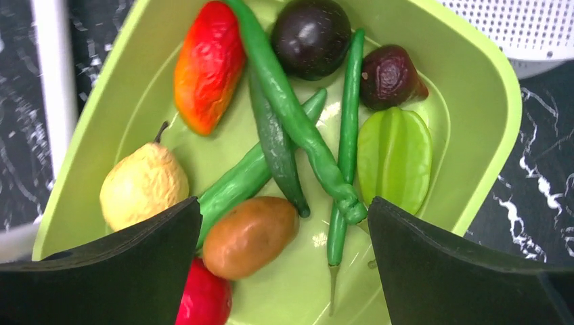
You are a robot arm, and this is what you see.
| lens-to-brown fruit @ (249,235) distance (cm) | 23.0 |
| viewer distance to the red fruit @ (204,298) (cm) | 24.7 |
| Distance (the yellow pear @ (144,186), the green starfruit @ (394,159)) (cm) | 20.0 |
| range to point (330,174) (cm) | 23.3 |
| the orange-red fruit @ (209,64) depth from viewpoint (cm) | 24.0 |
